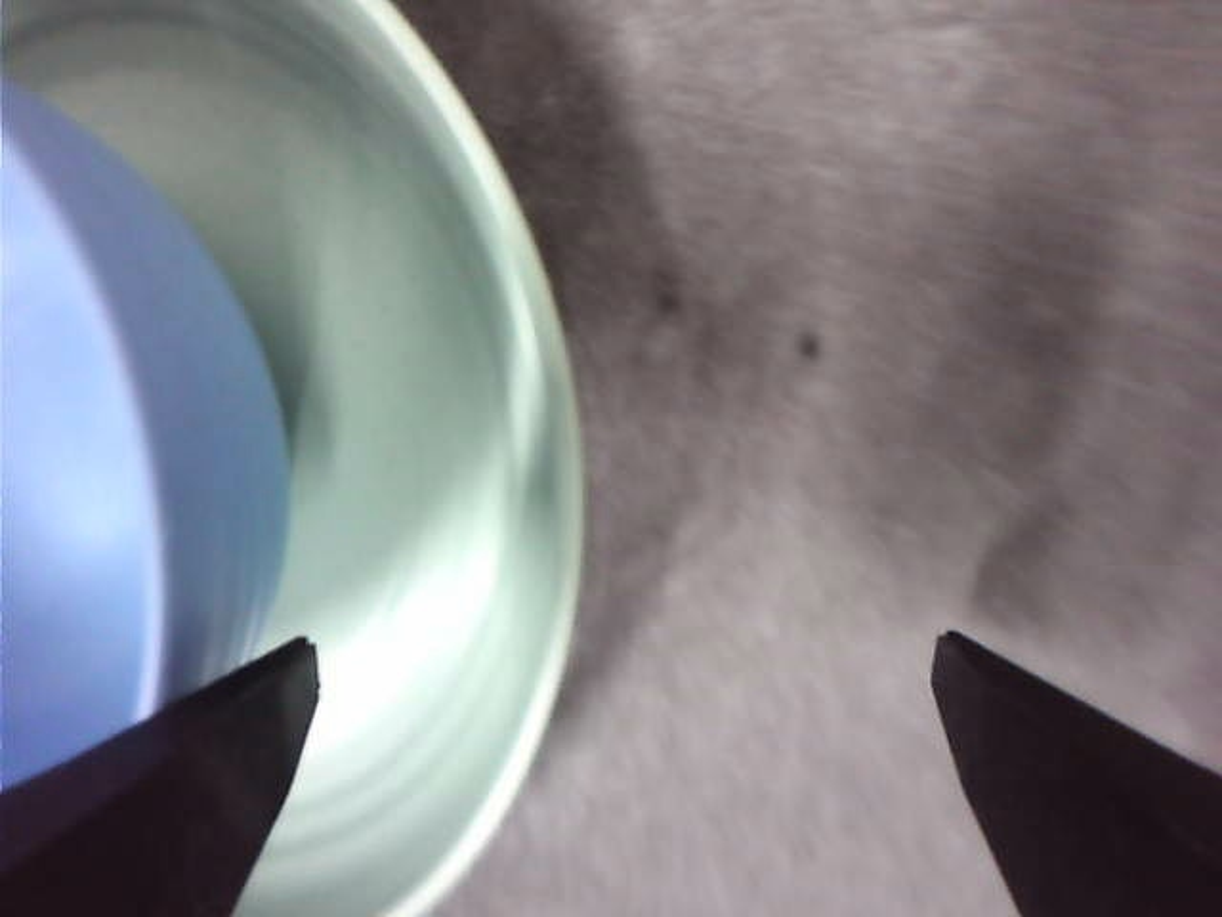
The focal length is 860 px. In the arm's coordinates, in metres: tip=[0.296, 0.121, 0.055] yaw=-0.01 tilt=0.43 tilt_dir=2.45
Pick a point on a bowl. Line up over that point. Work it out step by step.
Bowl: pixel (98, 478)
Where the gripper would land: (683, 611)
Gap right in the image ≈ -0.067 m
Gap up in the image ≈ 0.025 m
Image right, in the arm's axes = (cos(yaw), sin(yaw)) = (cos(-0.01), sin(-0.01)) = (1.000, -0.010)
Image up, in the arm's axes = (-sin(yaw), cos(yaw)) = (0.010, 1.000)
Move = gap right × image right + gap up × image up = -0.067 × (1.000, -0.010) + 0.025 × (0.010, 1.000) = (-0.067, 0.026) m
Target = tip + move = (0.296, 0.121) + (-0.067, 0.026) = (0.229, 0.147) m
Length of the move = √((-0.067)² + 0.026²) = 0.072 m
Already lined up (within 0.02 m)? 0.072 ≥ 0.02, so no
